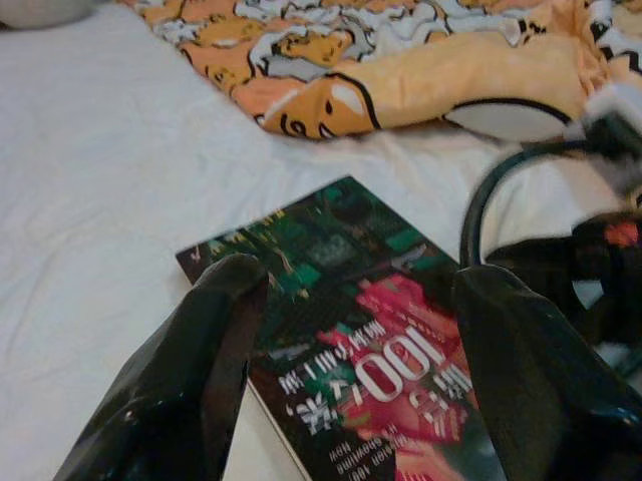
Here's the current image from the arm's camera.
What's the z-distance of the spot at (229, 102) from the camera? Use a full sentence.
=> Measured from the camera, the spot at (229, 102) is 451 millimetres away.
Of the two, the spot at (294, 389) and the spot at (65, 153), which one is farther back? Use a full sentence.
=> From the camera's viewpoint, the farther of the spot at (294, 389) and the spot at (65, 153) is the spot at (65, 153).
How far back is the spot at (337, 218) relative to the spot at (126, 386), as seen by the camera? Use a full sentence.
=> The additional distance from the camera to the spot at (337, 218), beyond the spot at (126, 386), is 211 millimetres.
